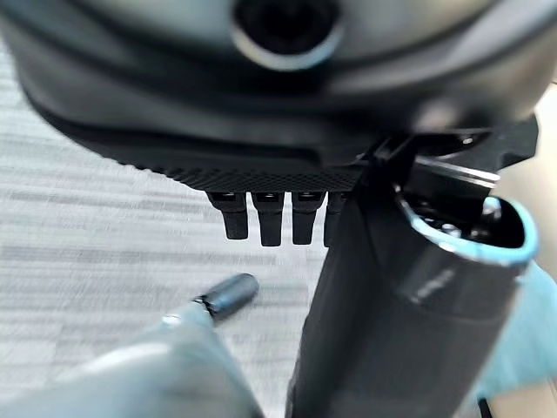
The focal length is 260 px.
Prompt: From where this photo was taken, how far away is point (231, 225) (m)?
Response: 0.179 m

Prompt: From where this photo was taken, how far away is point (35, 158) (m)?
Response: 0.626 m

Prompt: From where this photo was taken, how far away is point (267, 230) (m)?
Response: 0.180 m

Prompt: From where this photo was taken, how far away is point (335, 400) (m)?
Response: 0.071 m

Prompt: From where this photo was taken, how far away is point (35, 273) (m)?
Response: 0.545 m

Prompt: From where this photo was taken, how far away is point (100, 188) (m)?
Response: 0.636 m

